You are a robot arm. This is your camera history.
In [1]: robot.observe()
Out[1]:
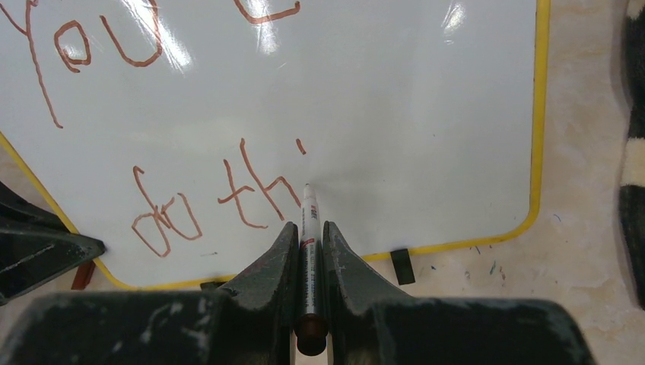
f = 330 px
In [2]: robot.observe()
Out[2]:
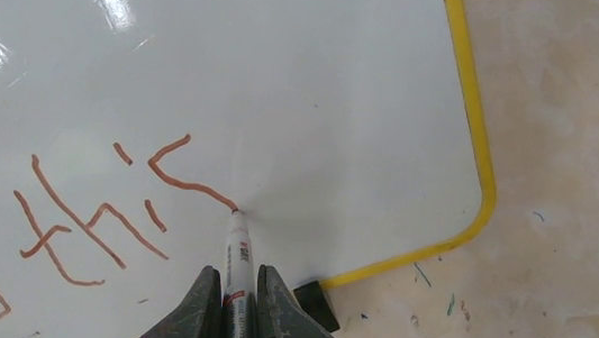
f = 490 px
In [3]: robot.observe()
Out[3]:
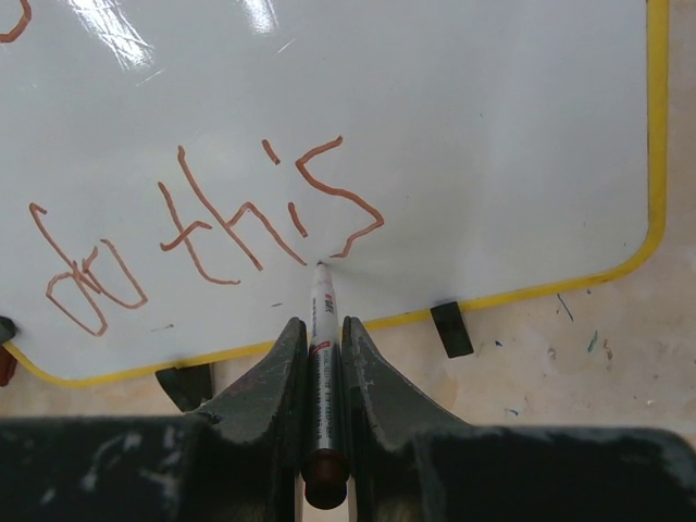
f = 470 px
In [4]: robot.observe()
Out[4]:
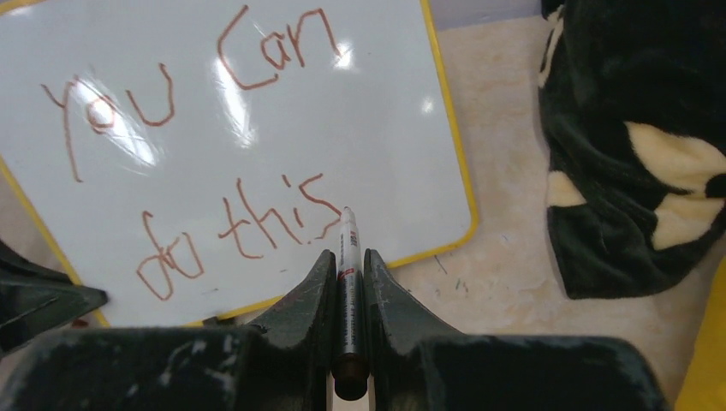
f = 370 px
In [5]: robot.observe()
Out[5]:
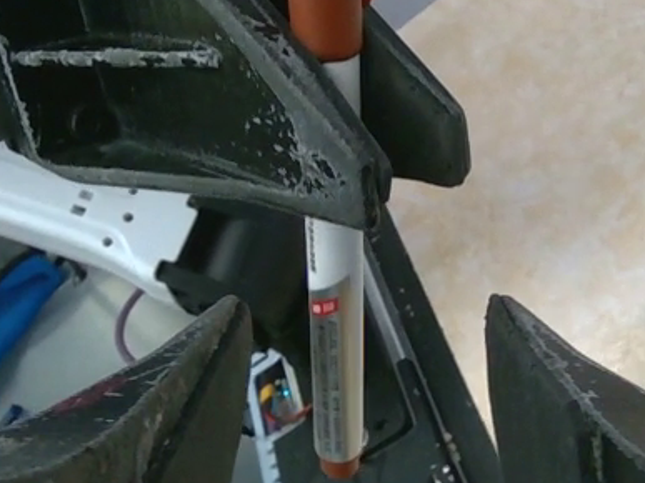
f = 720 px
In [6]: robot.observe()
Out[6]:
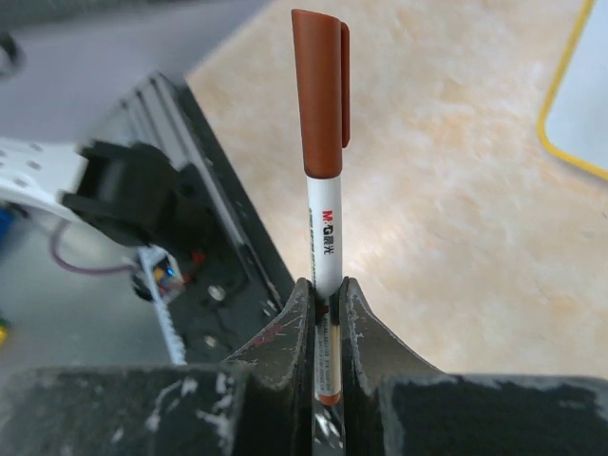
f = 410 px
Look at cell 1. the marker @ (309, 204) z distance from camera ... 18.4cm.
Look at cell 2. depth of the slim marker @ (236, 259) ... 15.5cm.
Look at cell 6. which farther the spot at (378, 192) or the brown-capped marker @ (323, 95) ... The spot at (378, 192).
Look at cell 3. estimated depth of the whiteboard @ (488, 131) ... 17.0cm.
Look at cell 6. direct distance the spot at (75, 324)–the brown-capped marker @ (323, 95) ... 55.1cm.
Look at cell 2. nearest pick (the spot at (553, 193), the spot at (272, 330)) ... The spot at (272, 330).
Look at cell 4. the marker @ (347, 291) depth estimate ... 11.9cm.
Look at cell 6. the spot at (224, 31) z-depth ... 65.3cm.
